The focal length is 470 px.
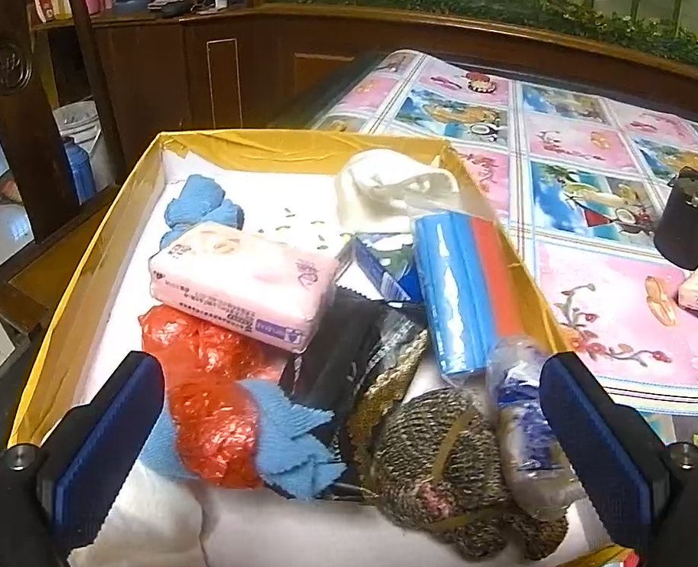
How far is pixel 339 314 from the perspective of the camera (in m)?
0.217

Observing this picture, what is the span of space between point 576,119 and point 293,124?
1.242ft

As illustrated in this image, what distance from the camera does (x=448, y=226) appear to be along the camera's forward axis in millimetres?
230

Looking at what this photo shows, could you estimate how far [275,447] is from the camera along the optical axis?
5.38 inches

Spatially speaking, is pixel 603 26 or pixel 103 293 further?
pixel 603 26

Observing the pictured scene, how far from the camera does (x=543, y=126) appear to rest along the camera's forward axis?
0.524 meters

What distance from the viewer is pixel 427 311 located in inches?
8.61

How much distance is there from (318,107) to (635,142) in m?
0.407

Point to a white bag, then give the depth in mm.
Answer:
[393,179], 269 mm

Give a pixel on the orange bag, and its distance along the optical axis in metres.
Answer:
(209, 393), 0.147 metres

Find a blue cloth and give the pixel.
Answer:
(293,431)

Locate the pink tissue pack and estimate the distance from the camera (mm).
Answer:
(239, 278), 197 mm

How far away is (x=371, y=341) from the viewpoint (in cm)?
21.3

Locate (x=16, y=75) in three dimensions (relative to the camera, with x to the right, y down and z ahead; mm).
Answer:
(-568, -328, 589)

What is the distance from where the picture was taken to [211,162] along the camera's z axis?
34.9 centimetres

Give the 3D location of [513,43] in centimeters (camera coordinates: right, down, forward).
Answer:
(48.5, -68.9, 118.3)

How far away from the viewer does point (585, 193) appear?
397mm

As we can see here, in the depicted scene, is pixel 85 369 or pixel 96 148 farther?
pixel 96 148

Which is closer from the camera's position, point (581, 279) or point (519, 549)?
point (519, 549)

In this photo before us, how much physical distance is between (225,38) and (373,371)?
1.480 m

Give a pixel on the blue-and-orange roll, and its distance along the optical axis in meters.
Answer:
(461, 286), 0.217 meters

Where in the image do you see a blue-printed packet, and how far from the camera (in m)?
(523, 424), 0.146 m

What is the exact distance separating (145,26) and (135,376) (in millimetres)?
1605
